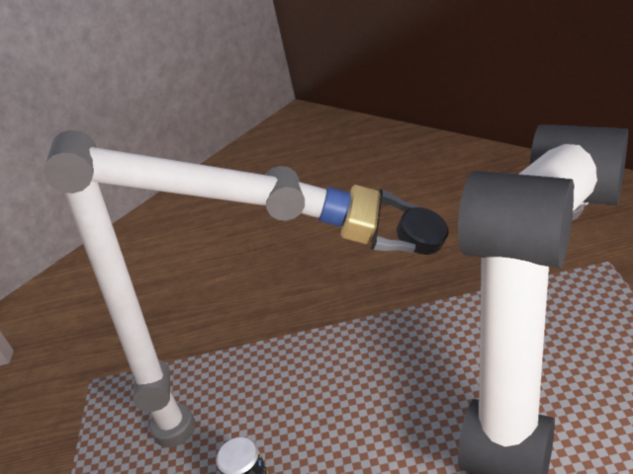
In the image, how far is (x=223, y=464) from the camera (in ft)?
3.644

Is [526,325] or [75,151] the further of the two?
[75,151]

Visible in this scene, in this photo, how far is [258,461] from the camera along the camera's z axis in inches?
44.06

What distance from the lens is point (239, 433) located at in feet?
4.240

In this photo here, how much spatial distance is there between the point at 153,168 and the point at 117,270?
0.185m

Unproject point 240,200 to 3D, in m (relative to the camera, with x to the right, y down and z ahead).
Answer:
(-0.124, -0.059, 1.081)

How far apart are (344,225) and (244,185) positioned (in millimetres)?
179

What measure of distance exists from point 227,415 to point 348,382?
253 mm

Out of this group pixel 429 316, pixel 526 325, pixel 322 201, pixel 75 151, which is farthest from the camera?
pixel 429 316

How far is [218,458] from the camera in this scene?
1.122 metres

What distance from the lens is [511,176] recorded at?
796 mm

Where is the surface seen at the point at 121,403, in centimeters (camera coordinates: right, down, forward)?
(-41.9, 35.7, 141.3)

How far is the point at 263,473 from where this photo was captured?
1.140m

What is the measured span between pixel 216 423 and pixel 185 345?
161.2cm

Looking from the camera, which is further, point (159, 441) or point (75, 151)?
point (159, 441)

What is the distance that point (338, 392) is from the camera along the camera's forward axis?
1.325 metres

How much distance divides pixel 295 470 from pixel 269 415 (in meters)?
0.142

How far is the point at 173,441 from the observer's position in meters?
1.283

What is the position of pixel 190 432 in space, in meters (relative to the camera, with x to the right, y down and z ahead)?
(-0.249, 0.385, 1.301)

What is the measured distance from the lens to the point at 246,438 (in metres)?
1.143

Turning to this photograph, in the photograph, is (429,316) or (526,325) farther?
(429,316)

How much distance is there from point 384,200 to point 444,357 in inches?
15.04

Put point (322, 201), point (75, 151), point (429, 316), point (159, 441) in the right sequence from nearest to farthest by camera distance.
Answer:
point (75, 151) < point (322, 201) < point (159, 441) < point (429, 316)
